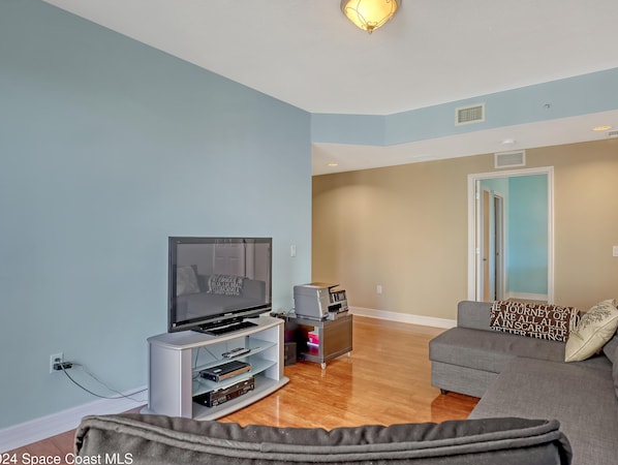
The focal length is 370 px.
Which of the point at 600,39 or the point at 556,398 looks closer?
the point at 556,398

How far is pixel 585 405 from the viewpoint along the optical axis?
1744 millimetres

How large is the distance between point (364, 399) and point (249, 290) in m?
1.23

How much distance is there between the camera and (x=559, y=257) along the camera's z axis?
14.6 ft

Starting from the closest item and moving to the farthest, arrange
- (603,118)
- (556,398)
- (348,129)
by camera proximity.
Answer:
(556,398) → (603,118) → (348,129)

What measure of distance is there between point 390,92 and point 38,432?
372 centimetres

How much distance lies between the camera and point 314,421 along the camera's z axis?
2.49 meters

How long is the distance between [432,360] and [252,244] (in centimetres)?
170

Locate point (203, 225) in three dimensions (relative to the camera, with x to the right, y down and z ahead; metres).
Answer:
(-0.89, -0.06, 3.10)

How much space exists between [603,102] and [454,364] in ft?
8.13

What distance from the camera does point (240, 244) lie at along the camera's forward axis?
2976 millimetres

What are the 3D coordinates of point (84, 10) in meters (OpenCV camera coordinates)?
(-1.41, -1.39, 2.32)

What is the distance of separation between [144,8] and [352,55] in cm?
147

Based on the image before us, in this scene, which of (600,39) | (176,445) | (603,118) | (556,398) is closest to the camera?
(176,445)

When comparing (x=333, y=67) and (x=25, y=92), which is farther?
(x=333, y=67)

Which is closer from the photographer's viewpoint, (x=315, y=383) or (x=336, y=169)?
(x=315, y=383)

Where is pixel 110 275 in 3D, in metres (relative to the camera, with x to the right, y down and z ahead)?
(-1.35, 0.29, 2.51)

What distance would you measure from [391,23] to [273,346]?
2576 mm

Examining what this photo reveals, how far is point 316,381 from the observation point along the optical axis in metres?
3.18

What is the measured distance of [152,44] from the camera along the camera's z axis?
2.74 metres

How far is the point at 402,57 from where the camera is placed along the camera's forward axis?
2.87 m

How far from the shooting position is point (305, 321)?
141 inches

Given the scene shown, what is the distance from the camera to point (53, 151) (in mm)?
2262
